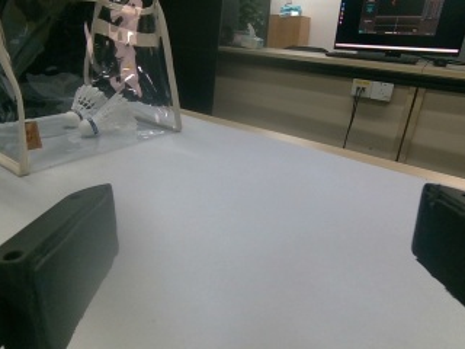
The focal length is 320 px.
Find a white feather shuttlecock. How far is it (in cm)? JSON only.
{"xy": [90, 98], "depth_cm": 41.5}
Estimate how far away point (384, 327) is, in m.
0.193
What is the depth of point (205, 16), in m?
1.160
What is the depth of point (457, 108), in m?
1.043
